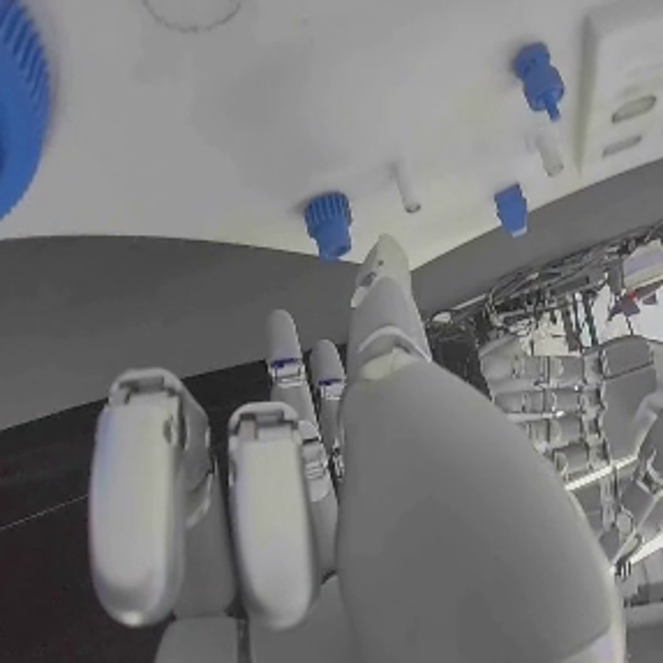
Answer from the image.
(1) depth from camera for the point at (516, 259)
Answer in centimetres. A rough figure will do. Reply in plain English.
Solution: The range from the camera to the point at (516, 259) is 40 centimetres.
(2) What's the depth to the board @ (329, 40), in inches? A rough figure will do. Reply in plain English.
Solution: The depth of the board @ (329, 40) is 3 inches.
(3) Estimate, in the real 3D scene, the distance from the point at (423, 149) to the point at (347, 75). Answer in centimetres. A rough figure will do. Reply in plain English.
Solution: A straight line from the point at (423, 149) to the point at (347, 75) would be 6 centimetres long.
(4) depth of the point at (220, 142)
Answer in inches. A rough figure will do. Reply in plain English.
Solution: Seen from the camera, the point at (220, 142) lies at a depth of 4 inches.
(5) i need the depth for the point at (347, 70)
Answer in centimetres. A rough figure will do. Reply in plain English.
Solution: Looking through the camera, the point at (347, 70) is about 8 centimetres away.
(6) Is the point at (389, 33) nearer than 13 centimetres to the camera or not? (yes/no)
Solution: Yes
